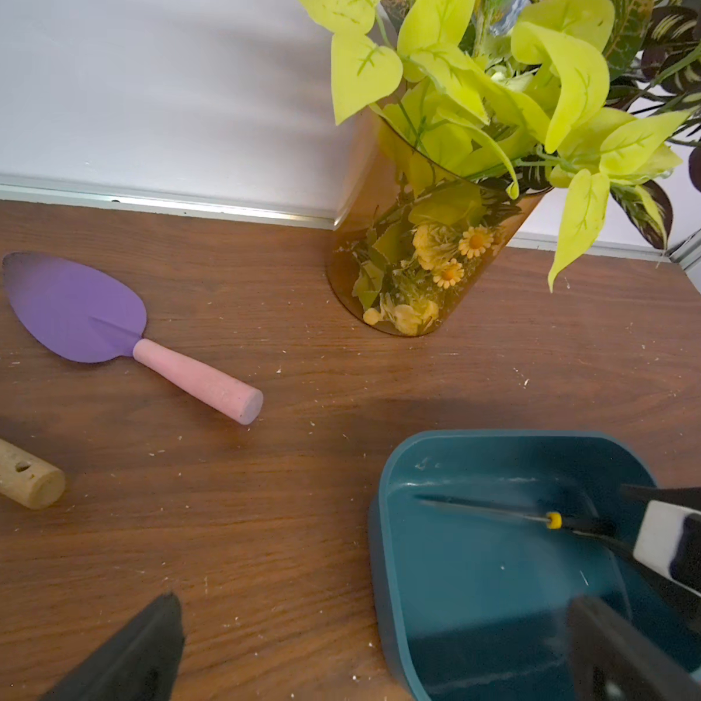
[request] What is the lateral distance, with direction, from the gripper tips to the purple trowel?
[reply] left by 0.219 m
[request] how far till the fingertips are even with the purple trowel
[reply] 0.227 m
